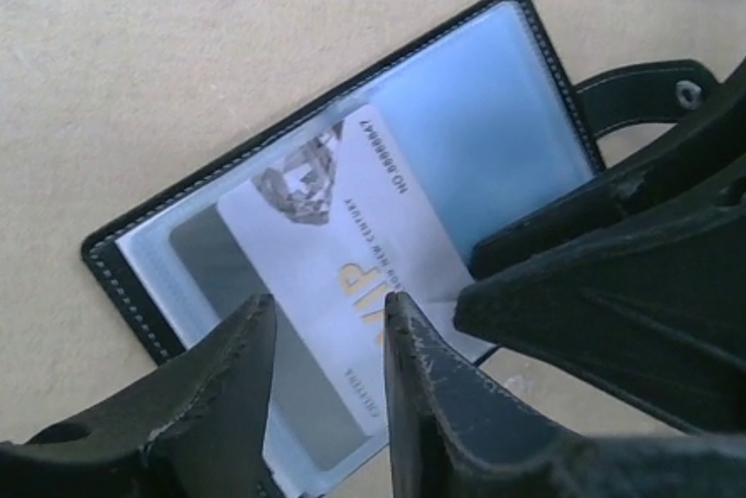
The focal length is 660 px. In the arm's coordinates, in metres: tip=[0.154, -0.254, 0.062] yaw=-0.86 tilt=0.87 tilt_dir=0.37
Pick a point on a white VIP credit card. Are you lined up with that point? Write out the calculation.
White VIP credit card: pixel (335, 225)
Spot straight below the gripper: (281, 282)
Gap right in the picture ~ 0.016 m
Gap up in the picture ~ 0.017 m
Picture right, in the arm's axes = (cos(yaw), sin(yaw)) = (cos(-0.86), sin(-0.86)) = (0.652, -0.758)
Picture up, in the arm's axes = (-sin(yaw), cos(yaw)) = (0.758, 0.652)
Move = gap right * picture right + gap up * picture up = 0.016 * (0.652, -0.758) + 0.017 * (0.758, 0.652) = (0.023, -0.001) m
New position = tip + move = (0.154, -0.254) + (0.023, -0.001) = (0.177, -0.255) m
Distance to move = sqrt(0.023**2 + (-0.001)**2) = 0.023 m
Lined up (within 0.02 m)? 0.023 >= 0.02, so no
